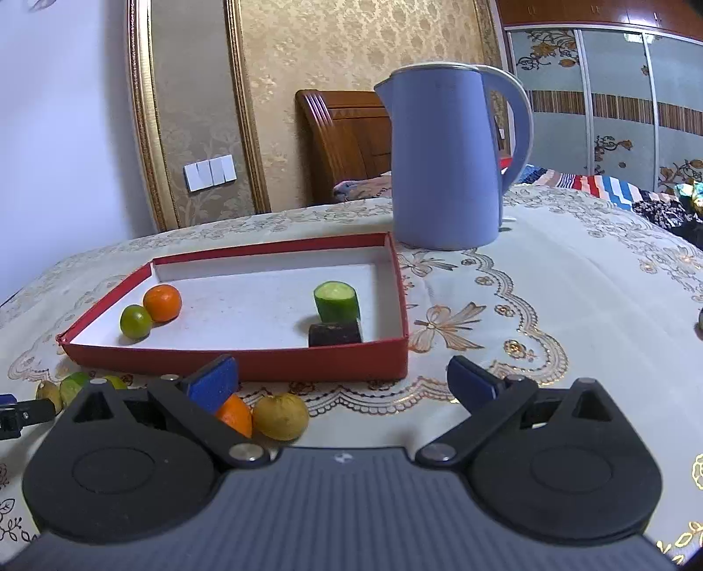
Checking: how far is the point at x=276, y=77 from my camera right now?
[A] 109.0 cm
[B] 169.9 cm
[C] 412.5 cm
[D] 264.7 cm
A
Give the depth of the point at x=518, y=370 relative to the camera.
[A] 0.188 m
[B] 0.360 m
A
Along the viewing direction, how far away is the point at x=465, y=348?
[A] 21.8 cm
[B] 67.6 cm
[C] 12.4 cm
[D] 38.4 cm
A
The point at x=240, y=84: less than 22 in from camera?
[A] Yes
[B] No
B
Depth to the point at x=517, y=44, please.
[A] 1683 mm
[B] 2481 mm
B
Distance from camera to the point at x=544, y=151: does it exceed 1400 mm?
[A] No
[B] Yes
B
